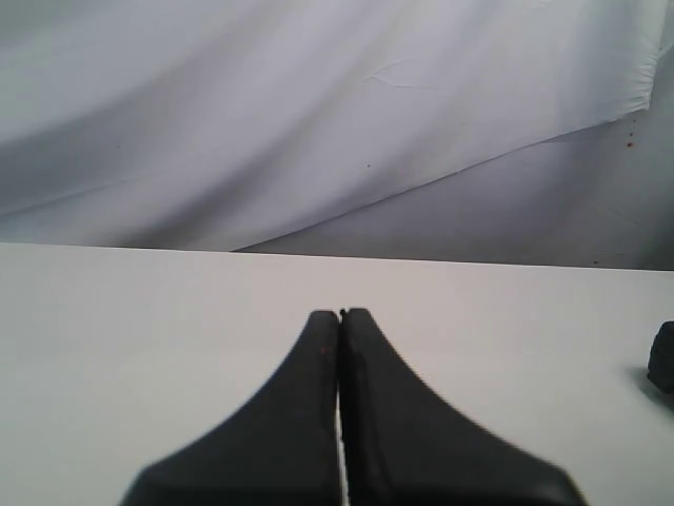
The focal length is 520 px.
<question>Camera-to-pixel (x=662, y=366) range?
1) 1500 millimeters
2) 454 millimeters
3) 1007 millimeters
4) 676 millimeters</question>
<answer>2) 454 millimeters</answer>
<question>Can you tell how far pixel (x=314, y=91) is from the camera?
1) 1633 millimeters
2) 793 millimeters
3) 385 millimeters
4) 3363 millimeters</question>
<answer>2) 793 millimeters</answer>
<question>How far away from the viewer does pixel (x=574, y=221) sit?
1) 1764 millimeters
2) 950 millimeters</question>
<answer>2) 950 millimeters</answer>
